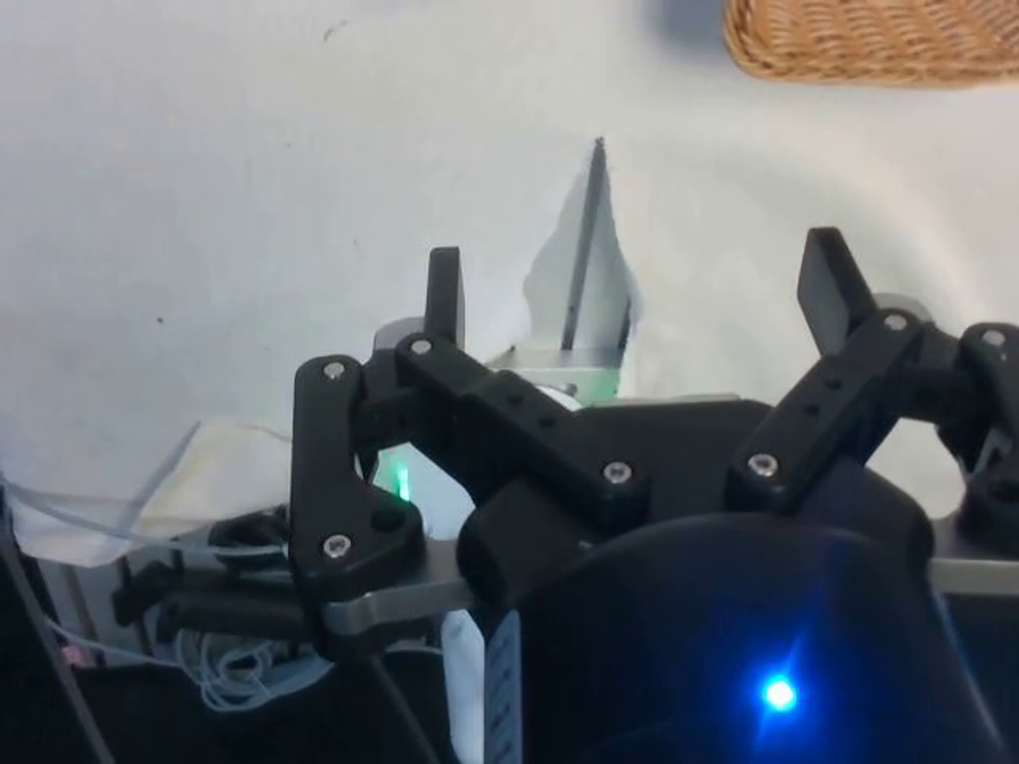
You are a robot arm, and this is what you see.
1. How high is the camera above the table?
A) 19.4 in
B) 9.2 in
A
